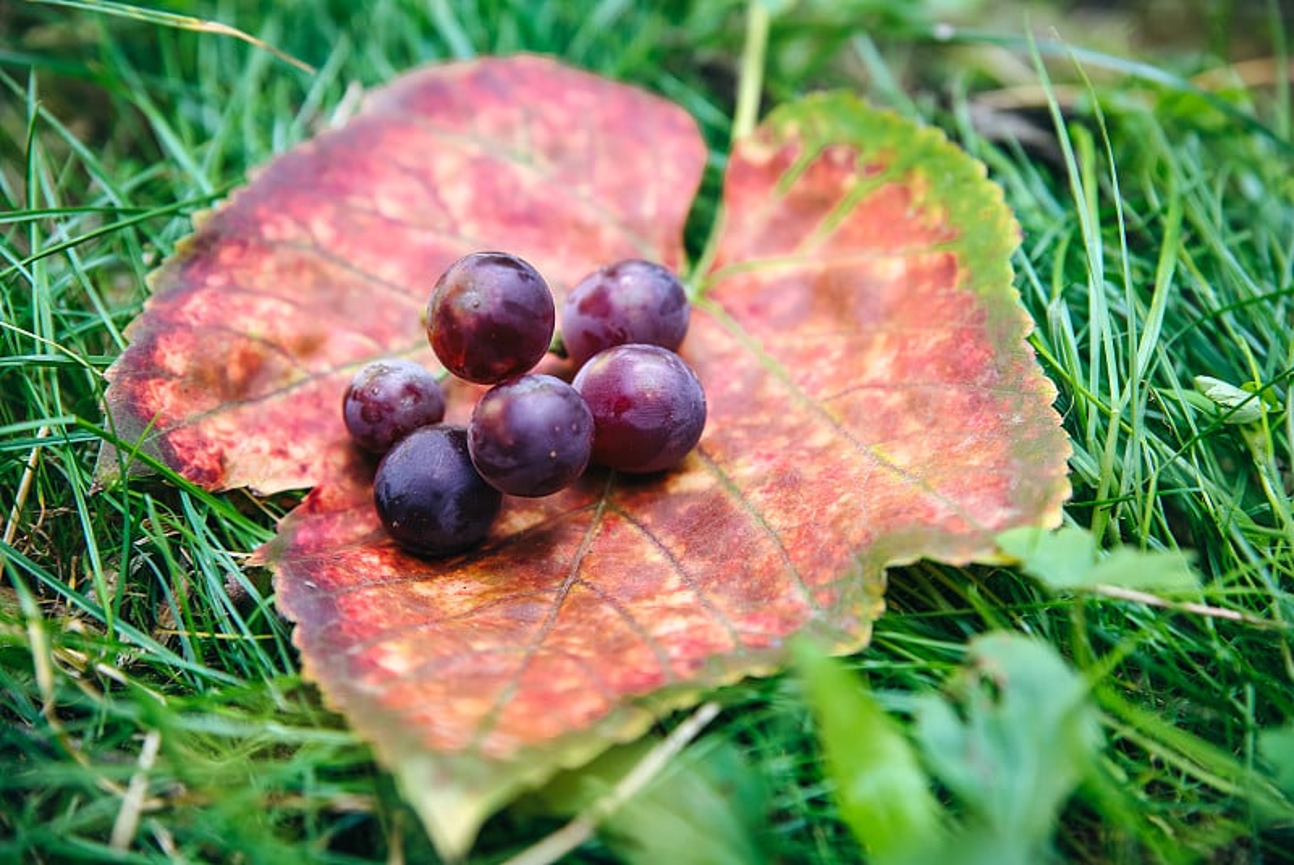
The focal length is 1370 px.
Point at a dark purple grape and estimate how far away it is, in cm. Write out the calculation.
Pixel: (490, 317)
Edges: (461, 377), (516, 257)
Span in pixels = √((516 − 461)² + (377 − 257)²) = 132 px
True span ≈ 1.7 cm
Depth = focal length × true span ÷ span in pixels = 1370 × 1.7 ÷ 132 = 17.6 cm
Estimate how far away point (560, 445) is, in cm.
16.9
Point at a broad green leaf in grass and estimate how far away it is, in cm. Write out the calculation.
Pixel: (1091, 563)
Edges: (998, 545), (1196, 578)
Span in pixels = √((1196 − 998)² + (578 − 545)²) = 201 px
True span ≈ 2.3 cm
Depth = focal length × true span ÷ span in pixels = 1370 × 2.3 ÷ 201 = 15.7 cm
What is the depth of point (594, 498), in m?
0.185
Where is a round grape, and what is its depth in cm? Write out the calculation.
Pixel: (434, 493)
Edges: (410, 434), (458, 552)
Span in pixels = √((458 − 410)² + (552 − 434)²) = 127 px
True span ≈ 1.6 cm
Depth = focal length × true span ÷ span in pixels = 1370 × 1.6 ÷ 127 = 17.3 cm
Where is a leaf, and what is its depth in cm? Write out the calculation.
Pixel: (607, 561)
Edges: (128, 438), (1034, 361)
Span in pixels = √((1034 − 128)² + (438 − 361)²) = 909 px
True span ≈ 12.5 cm
Depth = focal length × true span ÷ span in pixels = 1370 × 12.5 ÷ 909 = 18.8 cm
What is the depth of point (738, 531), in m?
0.177
